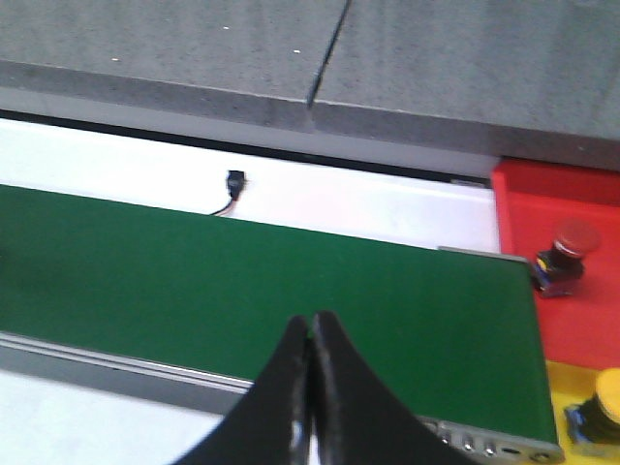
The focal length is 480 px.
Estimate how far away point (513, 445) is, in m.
0.313
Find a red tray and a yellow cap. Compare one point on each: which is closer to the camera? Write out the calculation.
Red tray: pixel (537, 194), depth ≈ 56.3 cm
Yellow cap: pixel (607, 380), depth ≈ 33.6 cm
Depths: 33.6 < 56.3
Closer: yellow cap
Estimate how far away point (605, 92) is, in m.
0.549
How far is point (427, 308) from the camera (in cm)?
37.8
